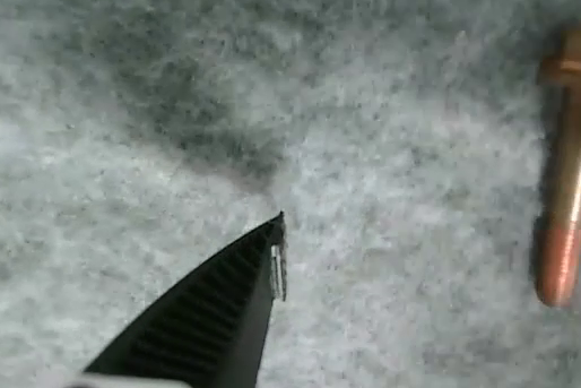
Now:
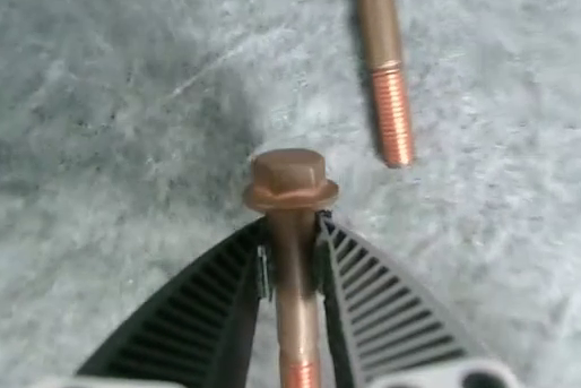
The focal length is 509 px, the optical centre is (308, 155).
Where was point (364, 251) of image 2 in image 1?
on the gripper
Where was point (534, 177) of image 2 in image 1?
out of view
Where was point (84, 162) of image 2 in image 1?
[378, 15]
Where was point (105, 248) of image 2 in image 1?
[364, 117]
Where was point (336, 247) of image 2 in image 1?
on the gripper
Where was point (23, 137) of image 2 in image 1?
out of view
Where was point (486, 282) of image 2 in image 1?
out of view
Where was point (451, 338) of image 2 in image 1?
on the gripper
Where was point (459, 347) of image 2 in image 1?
on the gripper
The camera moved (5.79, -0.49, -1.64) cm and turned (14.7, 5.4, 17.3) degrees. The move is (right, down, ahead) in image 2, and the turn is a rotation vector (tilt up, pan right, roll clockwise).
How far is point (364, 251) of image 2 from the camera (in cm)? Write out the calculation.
Same point in image 1: it moves with the camera, so can't triangulate
Depth ≈ 10.8 cm
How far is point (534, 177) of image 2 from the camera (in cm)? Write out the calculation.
Same point in image 1: out of view, so can't triangulate
Depth ≈ 15.7 cm
